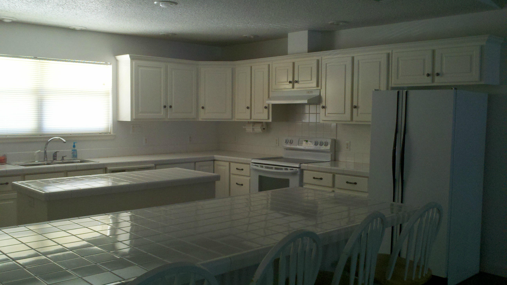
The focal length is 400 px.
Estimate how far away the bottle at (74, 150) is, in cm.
494.4
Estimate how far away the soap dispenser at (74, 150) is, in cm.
494.4
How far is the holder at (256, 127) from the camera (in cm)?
561.0
